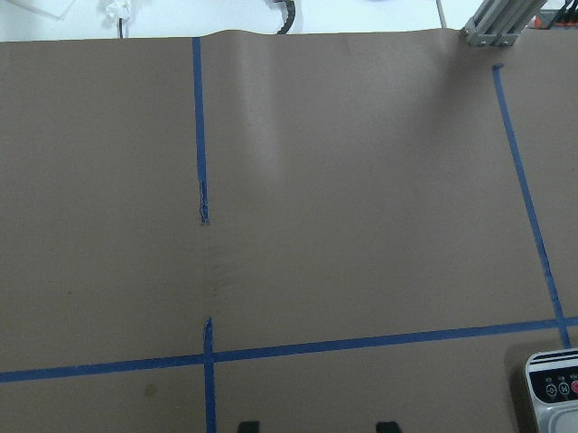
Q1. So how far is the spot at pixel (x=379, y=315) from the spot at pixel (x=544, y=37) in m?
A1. roughly 0.467 m

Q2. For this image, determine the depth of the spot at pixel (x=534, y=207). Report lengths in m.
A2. roughly 0.521 m

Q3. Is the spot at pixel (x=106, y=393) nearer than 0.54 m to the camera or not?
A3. yes

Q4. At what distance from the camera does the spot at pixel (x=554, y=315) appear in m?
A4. roughly 0.485 m

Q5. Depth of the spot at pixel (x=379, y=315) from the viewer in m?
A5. roughly 0.470 m

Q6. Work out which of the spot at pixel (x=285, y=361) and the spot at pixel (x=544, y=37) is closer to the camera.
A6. the spot at pixel (x=285, y=361)

